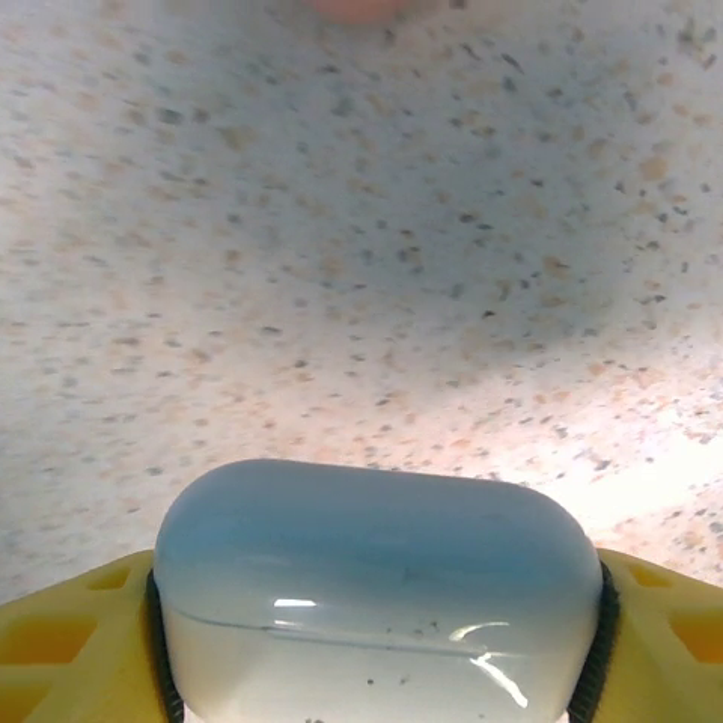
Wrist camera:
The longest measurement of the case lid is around 5.6 cm.
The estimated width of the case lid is 2.1 cm.
